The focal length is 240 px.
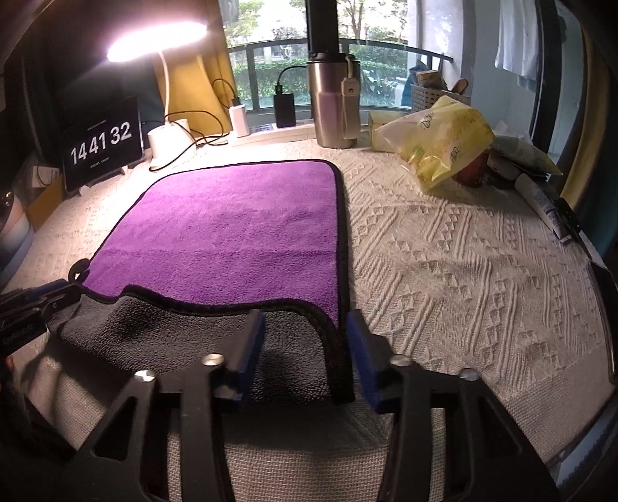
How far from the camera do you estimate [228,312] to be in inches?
5.80

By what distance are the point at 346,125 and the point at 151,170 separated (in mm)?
368

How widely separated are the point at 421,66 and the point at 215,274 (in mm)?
508

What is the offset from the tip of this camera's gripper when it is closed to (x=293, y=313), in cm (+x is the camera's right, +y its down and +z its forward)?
(-0.8, 0.0, 1.2)

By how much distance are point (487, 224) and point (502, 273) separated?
2.89 inches

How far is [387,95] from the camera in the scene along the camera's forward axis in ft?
6.460

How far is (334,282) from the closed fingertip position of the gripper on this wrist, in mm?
45

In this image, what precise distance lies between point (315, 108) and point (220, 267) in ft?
0.983

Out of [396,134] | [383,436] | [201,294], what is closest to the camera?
[383,436]

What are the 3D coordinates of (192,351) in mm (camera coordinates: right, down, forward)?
(-66, 57, 119)

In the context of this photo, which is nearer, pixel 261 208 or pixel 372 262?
pixel 372 262

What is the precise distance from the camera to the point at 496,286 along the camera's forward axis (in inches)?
5.89

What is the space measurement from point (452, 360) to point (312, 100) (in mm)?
391

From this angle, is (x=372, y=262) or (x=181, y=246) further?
(x=181, y=246)

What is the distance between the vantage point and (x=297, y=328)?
0.435ft

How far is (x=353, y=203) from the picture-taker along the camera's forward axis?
0.803ft

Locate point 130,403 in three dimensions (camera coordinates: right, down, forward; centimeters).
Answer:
(-5.7, 4.9, 4.9)

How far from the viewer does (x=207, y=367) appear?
0.230 feet

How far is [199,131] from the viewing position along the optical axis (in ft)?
1.431

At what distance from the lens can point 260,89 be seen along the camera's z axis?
165.8cm

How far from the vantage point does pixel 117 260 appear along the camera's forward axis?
199 millimetres

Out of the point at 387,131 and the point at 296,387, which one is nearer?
the point at 296,387

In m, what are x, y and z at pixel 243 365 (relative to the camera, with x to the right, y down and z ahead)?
(-0.022, 0.041, 0.076)

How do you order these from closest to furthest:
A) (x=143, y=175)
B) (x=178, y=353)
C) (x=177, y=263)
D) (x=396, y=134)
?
(x=178, y=353)
(x=177, y=263)
(x=396, y=134)
(x=143, y=175)

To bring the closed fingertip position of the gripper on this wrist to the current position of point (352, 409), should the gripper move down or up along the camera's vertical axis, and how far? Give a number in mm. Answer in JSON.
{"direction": "down", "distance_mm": 49}

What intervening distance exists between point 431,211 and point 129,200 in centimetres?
42.5

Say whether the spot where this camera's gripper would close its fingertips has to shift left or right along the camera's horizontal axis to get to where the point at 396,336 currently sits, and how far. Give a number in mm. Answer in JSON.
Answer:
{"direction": "right", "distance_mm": 56}
